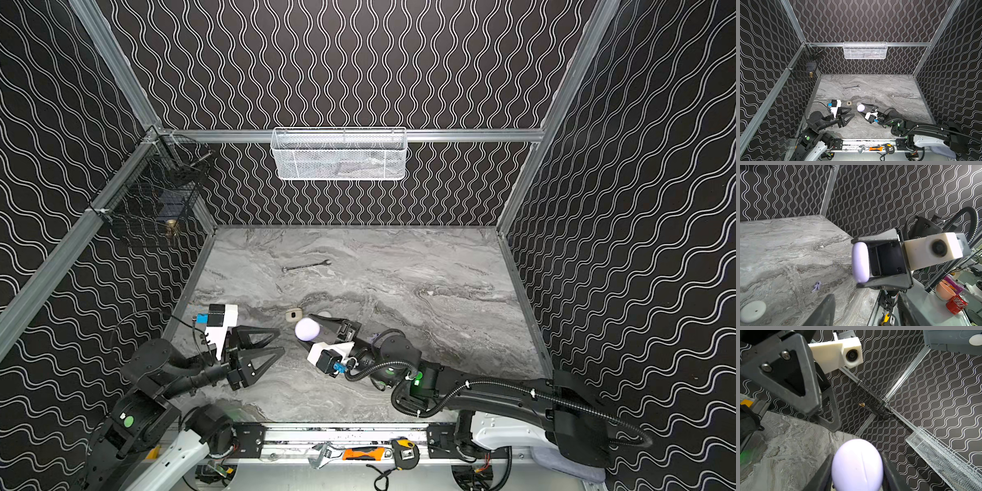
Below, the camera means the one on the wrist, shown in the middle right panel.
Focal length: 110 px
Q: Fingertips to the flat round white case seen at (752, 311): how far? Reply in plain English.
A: The flat round white case seen at (752, 311) is located 37.6 cm from the end effector's fingertips.
